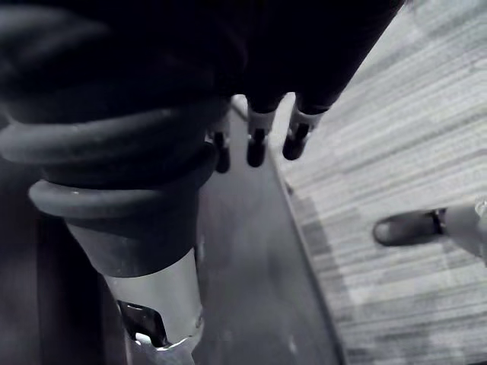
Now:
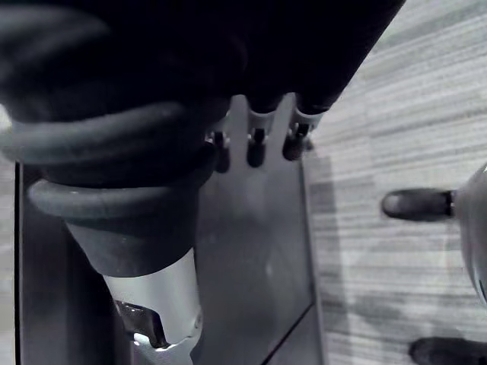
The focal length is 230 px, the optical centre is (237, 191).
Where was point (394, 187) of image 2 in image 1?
[380, 216]
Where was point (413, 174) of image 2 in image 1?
[394, 200]
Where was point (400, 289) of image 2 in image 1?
[419, 320]
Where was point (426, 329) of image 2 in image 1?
[457, 358]
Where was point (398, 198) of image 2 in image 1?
[387, 225]
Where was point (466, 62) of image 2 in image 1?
[408, 96]
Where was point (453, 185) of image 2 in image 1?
[433, 204]
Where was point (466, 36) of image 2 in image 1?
[401, 75]
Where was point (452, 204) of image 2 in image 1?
[442, 223]
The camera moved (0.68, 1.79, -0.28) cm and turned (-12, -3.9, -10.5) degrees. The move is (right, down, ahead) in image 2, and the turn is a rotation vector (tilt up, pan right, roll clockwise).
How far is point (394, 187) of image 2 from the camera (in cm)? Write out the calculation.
In image 1: (380, 216)
Lens distortion: small
With the camera's turn undone = (380, 216) rotated by (12, 3.9, 10.5) degrees = (398, 196)
Parallax in y = 196 - 187 = 9 px, too small to triangulate
Depth ≈ 51.6 cm
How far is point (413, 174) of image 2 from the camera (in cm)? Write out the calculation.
In image 1: (394, 200)
Lens distortion: small
With the camera's turn undone = (394, 200) rotated by (12, 3.9, 10.5) degrees = (418, 183)
Parallax in y = 183 - 174 = 9 px, too small to triangulate
Depth ≈ 50.0 cm
